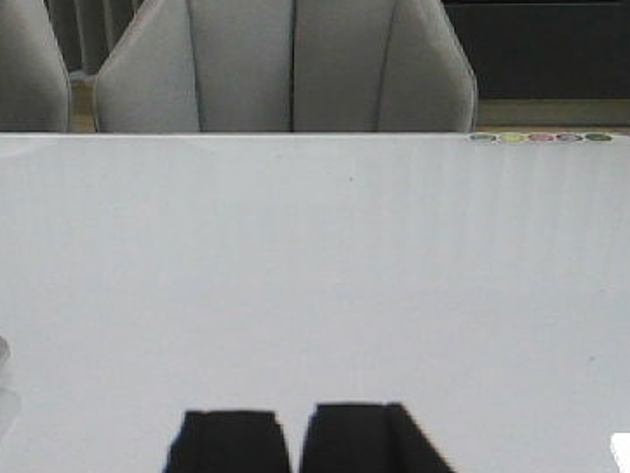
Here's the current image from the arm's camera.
| the spot at pixel (115, 459) camera range | 16 inches |
| the spot at pixel (192, 122)–the spot at pixel (247, 96) distance | 3 inches |
| 3D distance between the spot at pixel (154, 18) and the spot at pixel (115, 459) | 32 inches |
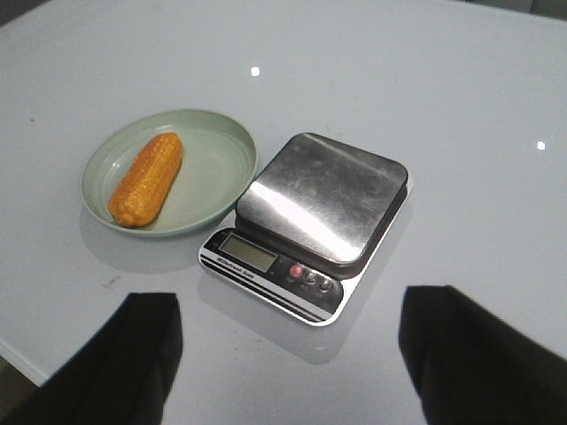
| the spot at pixel (170, 13) camera range | 32 inches |
| the spot at pixel (459, 208)–the spot at pixel (221, 209) distance | 10 inches |
| 3D distance between the spot at pixel (170, 13) and the spot at pixel (44, 212) | 19 inches |
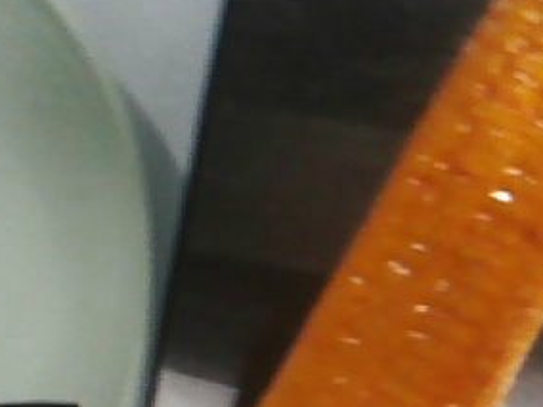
| the spot at pixel (2, 29) camera range | 10 inches |
| the spot at pixel (515, 6)–the spot at pixel (188, 94) distance | 4 inches |
| 3D distance between the spot at pixel (92, 390) and the spot at pixel (291, 16) | 4 inches |
